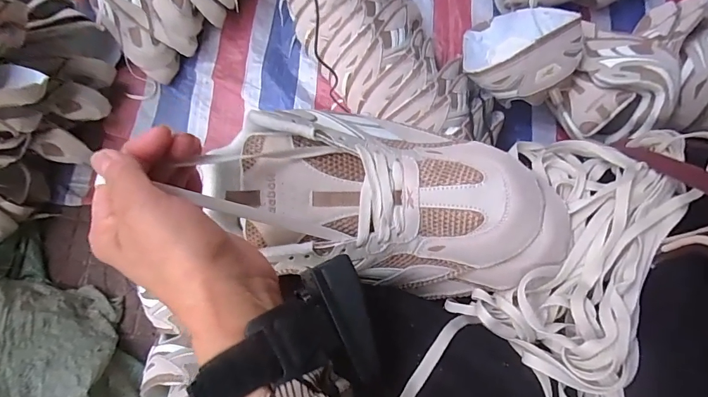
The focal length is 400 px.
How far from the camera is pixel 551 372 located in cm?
26.2

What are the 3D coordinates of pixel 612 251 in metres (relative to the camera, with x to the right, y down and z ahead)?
(0.182, 0.037, 0.284)

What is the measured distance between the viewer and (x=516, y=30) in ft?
2.55

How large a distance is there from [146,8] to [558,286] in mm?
852

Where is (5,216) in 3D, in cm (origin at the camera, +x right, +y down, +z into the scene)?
(-60.8, 3.1, 70.3)

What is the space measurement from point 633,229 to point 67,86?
920mm

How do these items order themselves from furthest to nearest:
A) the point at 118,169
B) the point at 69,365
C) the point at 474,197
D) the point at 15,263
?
the point at 15,263 > the point at 69,365 > the point at 474,197 > the point at 118,169

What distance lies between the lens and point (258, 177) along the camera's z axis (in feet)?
0.93

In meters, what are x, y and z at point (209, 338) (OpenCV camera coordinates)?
(-0.064, 0.062, 0.179)

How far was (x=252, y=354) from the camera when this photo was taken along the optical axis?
0.579 ft

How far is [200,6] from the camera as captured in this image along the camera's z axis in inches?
31.82

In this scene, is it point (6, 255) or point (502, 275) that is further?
point (6, 255)

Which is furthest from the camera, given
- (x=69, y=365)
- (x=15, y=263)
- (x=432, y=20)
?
(x=432, y=20)

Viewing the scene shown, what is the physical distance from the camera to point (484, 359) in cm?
27.5

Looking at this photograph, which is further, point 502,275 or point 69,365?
point 69,365

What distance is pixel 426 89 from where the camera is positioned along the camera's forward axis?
26.02 inches

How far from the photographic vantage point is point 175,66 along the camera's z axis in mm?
838

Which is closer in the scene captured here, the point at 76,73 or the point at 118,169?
the point at 118,169

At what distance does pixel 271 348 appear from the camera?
0.586 ft

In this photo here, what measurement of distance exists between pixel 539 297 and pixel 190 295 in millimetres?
243

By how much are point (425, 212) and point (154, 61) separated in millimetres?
753

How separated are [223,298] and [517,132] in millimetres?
696

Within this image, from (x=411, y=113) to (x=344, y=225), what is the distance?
40.7 cm
